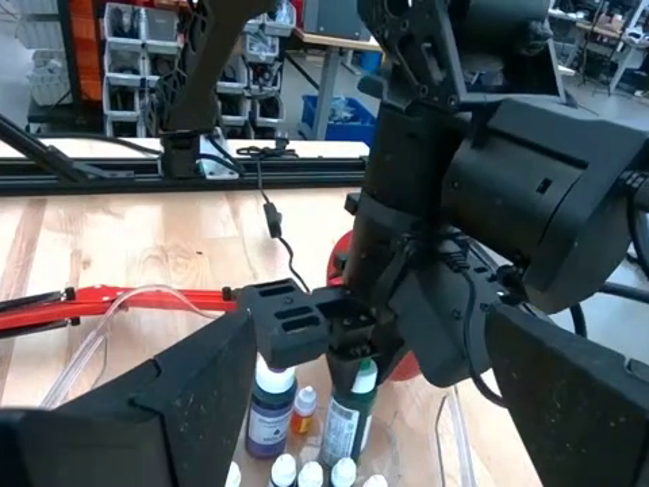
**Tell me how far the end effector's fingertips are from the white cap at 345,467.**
approximately 25.5 centimeters

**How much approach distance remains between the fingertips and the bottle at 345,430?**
approximately 14.9 centimeters

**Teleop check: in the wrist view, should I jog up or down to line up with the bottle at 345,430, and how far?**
down: 17.8 centimeters

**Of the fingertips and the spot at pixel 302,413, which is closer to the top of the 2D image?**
the fingertips

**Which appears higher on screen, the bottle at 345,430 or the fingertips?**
the fingertips

